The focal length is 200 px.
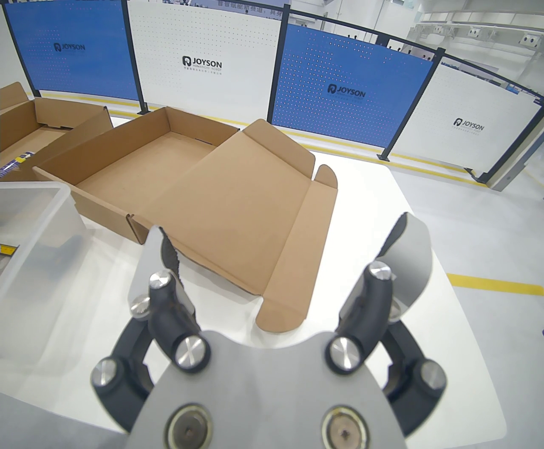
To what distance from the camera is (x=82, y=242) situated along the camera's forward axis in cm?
29.1

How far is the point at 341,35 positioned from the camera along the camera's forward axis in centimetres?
175.8

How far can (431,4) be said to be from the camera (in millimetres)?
2071

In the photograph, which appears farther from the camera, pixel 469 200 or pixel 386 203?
pixel 469 200

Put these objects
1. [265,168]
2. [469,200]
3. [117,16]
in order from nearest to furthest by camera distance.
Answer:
[265,168], [117,16], [469,200]

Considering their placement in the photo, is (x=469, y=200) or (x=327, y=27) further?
(x=469, y=200)

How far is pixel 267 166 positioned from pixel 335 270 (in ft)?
0.809

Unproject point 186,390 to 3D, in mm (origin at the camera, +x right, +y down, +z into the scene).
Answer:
(-22, 45, 51)

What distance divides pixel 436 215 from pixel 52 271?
2397mm

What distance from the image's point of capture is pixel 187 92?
2222mm

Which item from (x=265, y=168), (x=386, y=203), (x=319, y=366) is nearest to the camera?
(x=319, y=366)

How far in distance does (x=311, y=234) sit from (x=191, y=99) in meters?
2.543

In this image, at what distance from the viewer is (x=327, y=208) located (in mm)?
424

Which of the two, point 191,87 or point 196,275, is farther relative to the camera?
point 191,87

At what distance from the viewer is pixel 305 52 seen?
186.7cm

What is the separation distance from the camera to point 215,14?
1.716 meters

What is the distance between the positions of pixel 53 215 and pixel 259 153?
0.353 m

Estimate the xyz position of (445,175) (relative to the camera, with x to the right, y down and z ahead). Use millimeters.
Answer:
(2160, -507, 2429)

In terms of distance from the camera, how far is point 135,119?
17.18 inches

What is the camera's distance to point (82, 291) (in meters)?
0.248

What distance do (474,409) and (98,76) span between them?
11.386 feet

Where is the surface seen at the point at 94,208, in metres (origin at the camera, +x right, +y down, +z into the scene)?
(-0.258, -0.011, 0.287)

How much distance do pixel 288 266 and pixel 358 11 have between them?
3.058 meters
